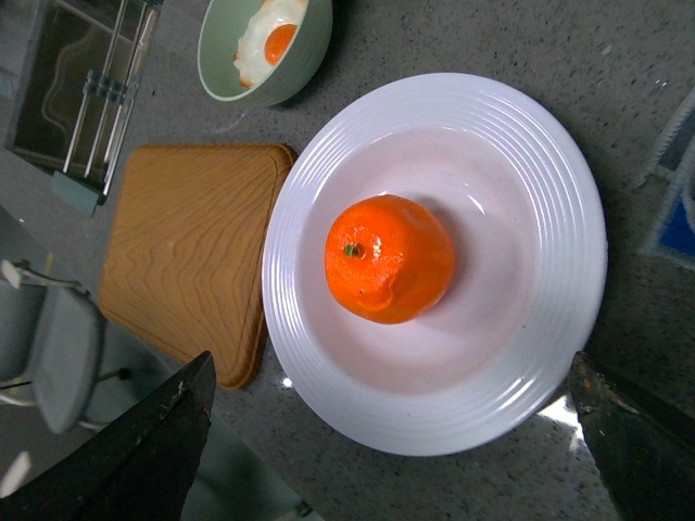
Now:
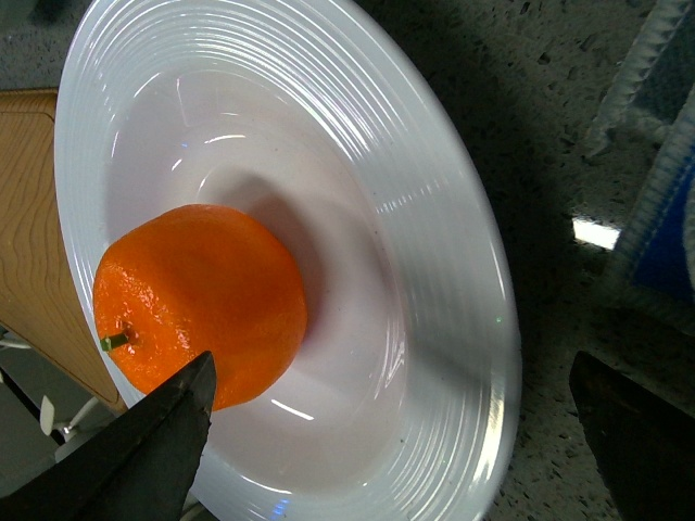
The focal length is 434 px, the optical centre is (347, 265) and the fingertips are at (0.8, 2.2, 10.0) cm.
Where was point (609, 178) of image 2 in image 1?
[645, 200]
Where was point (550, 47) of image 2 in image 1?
[616, 141]
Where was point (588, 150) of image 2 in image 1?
[634, 185]
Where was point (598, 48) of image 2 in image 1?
[640, 143]
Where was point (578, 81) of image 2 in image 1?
[630, 156]
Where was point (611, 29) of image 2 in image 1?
[646, 136]
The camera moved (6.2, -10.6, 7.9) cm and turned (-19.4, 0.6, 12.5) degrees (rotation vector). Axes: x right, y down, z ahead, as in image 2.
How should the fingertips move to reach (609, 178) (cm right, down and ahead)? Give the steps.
Same point in image 1: (645, 200)
Lens distortion: small
Without the rotation = (645, 200) rotated by (19.4, -0.6, -12.5) degrees = (641, -39)
Parallax in y = -39 - 178 = -217 px
Pixels from centre = -39 - 265 = -304 px
Depth = (focal length * move down - pixels from centre * move ahead) / parallax = (434 * (-10.6) - (-304) * 7.9) / (-217) = (-4600.4 - (-2401.6)) / (-217) = -2198.8 / (-217) = 10.1 cm
Right of the camera = (x - centre x) * depth / focal length = (609 - 347) * 10.1 / 434 = 6.1 cm
Down from the camera = (y - centre y) * depth / focal length = (178 - 265) * 10.1 / 434 = -2.0 cm
From the fingertips = (right, down, depth) - fingertips = (6.1, -2.0, 10.1) - (0.8, 2.2, 10.0) = (5.3, -4.2, 0.1) cm
Between the fingers? no
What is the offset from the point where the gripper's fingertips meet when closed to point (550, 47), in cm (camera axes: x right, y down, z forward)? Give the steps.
Same point in image 1: (616, 141)
Lens distortion: small
Without the rotation = (616, 141) rotated by (19.4, -0.6, -12.5) degrees = (607, -112)
Parallax in y = -112 - 47 = -159 px
Pixels from centre = -112 - 265 = -377 px
Depth = (focal length * move down - pixels from centre * move ahead) / parallax = (434 * (-10.6) - (-377) * 7.9) / (-159) = (-4600.4 - (-2978.3)) / (-159) = -1622.1 / (-159) = 10.2 cm
Right of the camera = (x - centre x) * depth / focal length = (550 - 347) * 10.2 / 434 = 4.8 cm
Down from the camera = (y - centre y) * depth / focal length = (47 - 265) * 10.2 / 434 = -5.1 cm
From the fingertips = (right, down, depth) - fingertips = (4.8, -5.1, 10.2) - (0.8, 2.2, 10.0) = (4.0, -7.3, 0.2) cm
Between the fingers? no
